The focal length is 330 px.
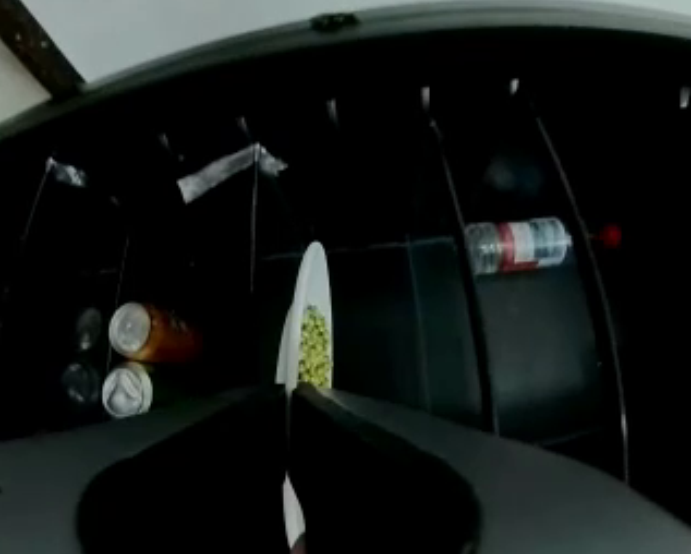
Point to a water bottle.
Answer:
(528, 247)

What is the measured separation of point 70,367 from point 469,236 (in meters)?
0.486

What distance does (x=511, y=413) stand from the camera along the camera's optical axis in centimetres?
38.0

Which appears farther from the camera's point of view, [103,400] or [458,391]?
[458,391]

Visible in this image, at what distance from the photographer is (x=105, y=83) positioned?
182 mm

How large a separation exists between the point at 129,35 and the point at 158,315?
0.441 m

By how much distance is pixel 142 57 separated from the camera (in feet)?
1.308

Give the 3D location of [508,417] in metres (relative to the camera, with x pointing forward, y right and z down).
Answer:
(0.379, 0.197, 0.170)

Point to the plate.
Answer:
(310, 321)

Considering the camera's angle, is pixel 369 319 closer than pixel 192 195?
No

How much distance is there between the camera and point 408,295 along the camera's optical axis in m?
0.425

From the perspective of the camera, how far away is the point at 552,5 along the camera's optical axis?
0.164 meters

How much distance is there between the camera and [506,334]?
40.6cm

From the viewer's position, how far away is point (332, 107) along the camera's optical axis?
8.67 inches

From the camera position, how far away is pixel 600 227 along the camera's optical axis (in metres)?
0.399

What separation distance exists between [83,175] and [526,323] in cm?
53.2

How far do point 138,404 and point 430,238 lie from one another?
15.43 inches

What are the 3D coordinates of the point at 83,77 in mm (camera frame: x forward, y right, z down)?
(395, -448, -338)
